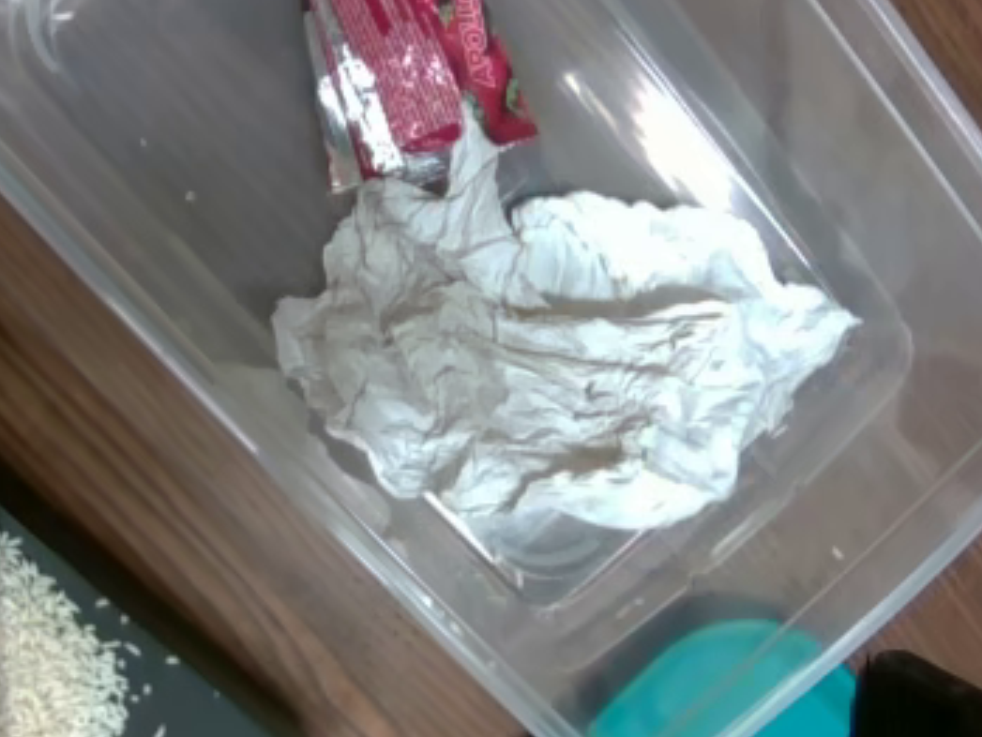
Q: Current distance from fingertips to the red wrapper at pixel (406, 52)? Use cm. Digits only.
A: 21.6
